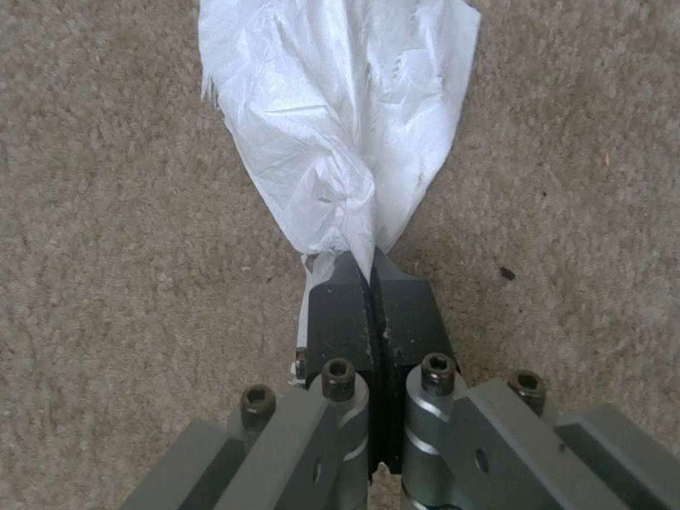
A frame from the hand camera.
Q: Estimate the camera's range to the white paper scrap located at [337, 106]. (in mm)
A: 134 mm
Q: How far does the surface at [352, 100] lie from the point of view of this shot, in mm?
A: 135 mm
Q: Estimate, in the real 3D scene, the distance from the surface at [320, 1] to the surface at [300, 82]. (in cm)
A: 2.4 cm
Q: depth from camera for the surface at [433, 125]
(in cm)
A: 13.8 cm
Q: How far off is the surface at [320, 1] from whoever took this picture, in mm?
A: 137 mm
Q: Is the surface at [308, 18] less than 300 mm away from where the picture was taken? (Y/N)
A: Y
